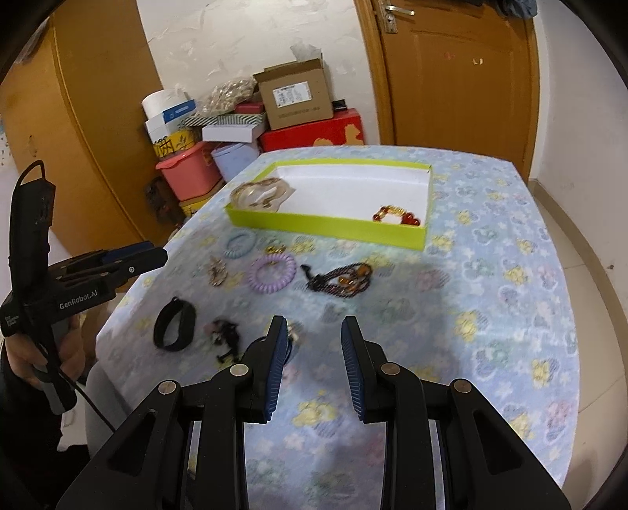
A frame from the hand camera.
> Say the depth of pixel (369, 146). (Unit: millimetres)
approximately 457 millimetres
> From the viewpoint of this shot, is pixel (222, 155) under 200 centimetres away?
yes
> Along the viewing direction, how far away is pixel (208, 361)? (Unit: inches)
approximately 8.0 inches
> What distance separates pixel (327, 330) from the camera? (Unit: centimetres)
approximately 20.5 centimetres
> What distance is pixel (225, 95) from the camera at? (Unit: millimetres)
approximately 662 millimetres
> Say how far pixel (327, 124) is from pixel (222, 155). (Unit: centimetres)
approximately 41.1 centimetres
